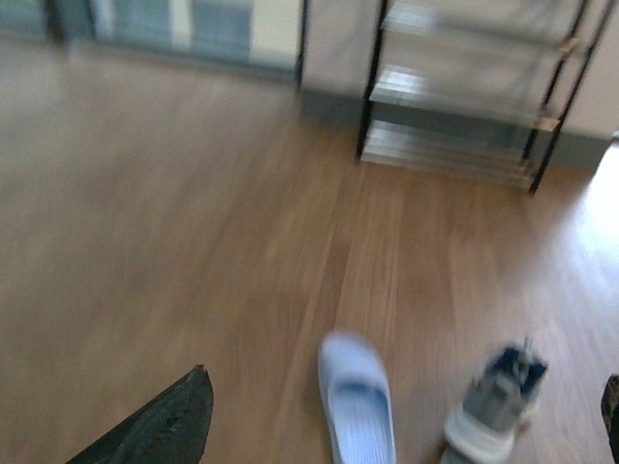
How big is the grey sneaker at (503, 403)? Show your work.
Actual size ≈ 15.4 cm
Edge pixels: (464, 455), (538, 359)
Size in pixels = √((538 - 464)² + (455 - 359)²) = 121 px
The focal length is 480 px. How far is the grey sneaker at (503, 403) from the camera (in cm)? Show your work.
Depth = focal length × actual size / size in pixels = 480 × 15.4 / 121 = 61.1 cm
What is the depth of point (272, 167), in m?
1.168
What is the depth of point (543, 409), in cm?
71.1
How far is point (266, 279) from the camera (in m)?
0.843
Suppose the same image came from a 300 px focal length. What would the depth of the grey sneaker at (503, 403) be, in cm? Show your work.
Depth = focal length × actual size / size in pixels = 300 × 15.4 / 121 = 38.2 cm
